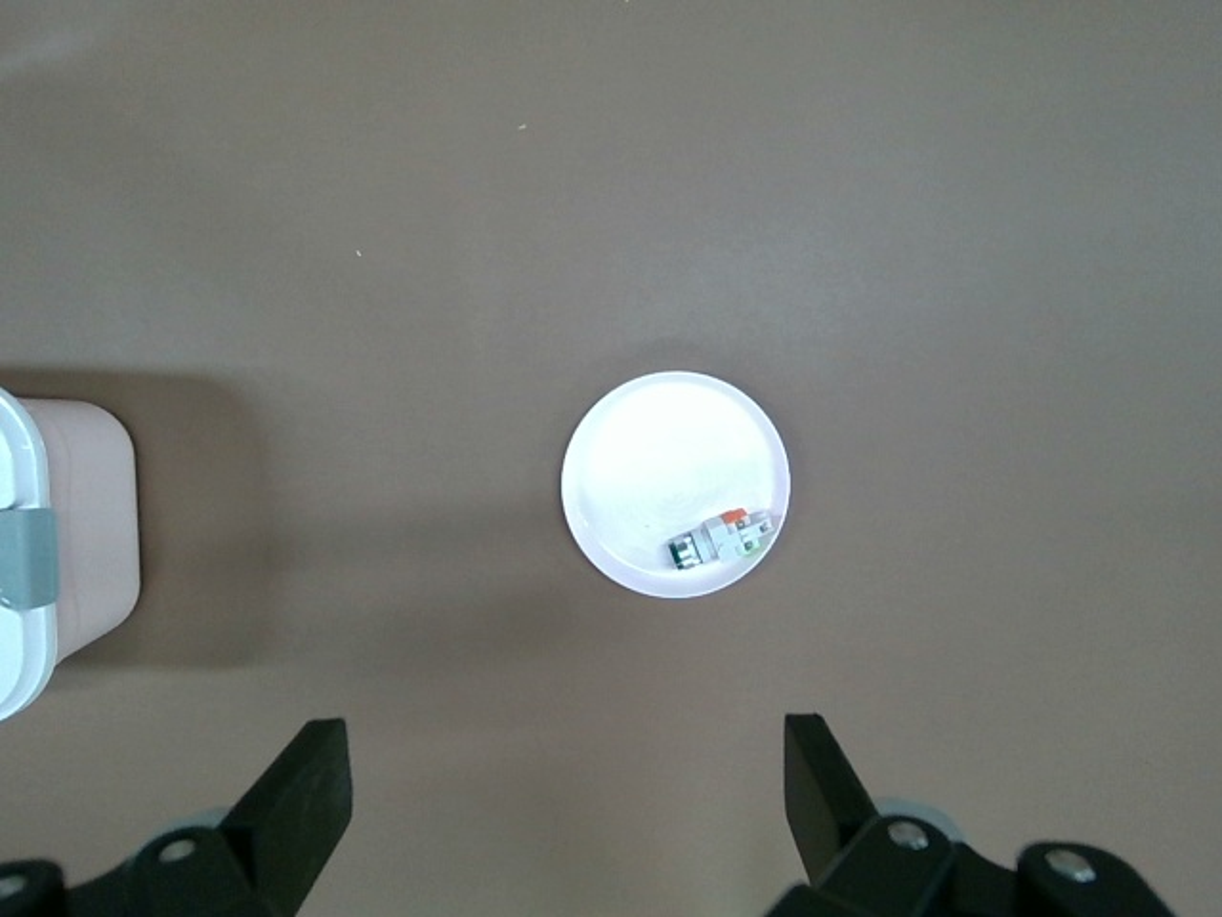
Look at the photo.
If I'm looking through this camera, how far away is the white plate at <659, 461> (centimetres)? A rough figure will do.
Approx. 61 cm.
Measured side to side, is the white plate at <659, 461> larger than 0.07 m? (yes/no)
Yes.
